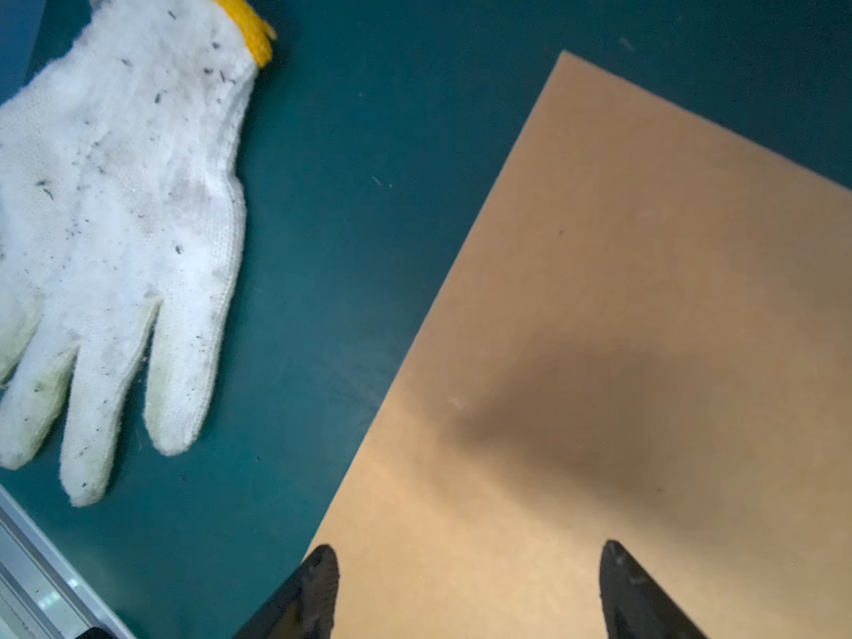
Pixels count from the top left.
remaining TCP advance to the white knitted glove at (101, 232): 0.098 meters
required lateral move for the white knitted glove at (101, 232): left
Aim at the white knitted glove at (101, 232) image vertical direction: up
